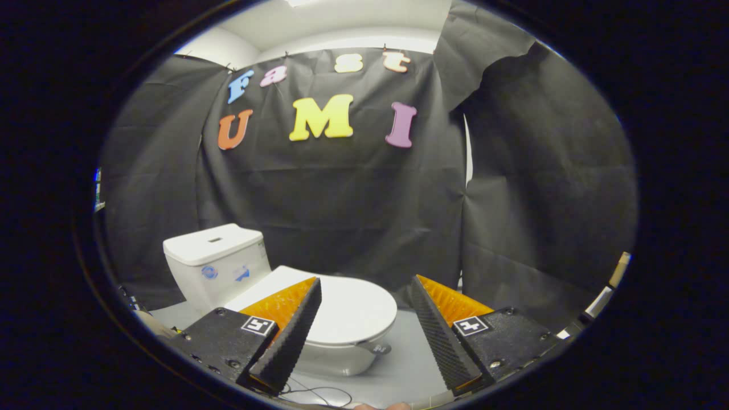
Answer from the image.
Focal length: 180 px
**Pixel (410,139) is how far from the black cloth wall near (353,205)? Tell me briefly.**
The distance is about 55.5 cm.

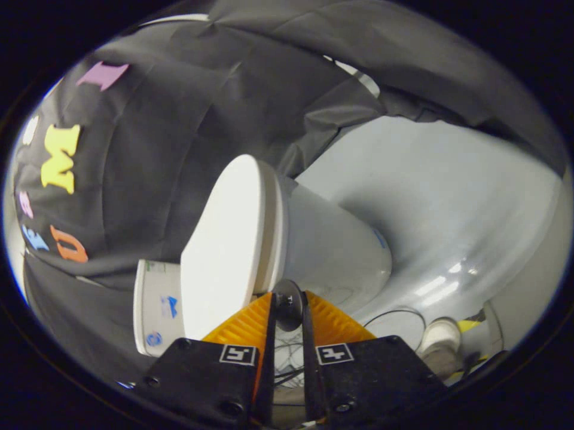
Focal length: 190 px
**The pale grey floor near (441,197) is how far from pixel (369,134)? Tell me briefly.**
The distance is about 41.2 cm.

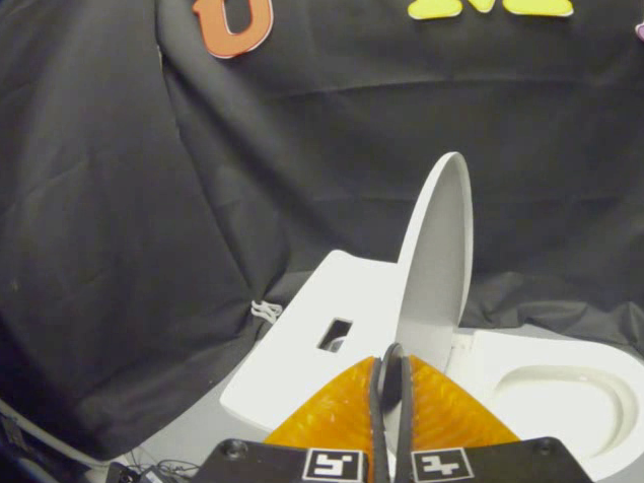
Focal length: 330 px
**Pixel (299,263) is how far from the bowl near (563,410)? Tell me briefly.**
The distance is about 123.5 cm.

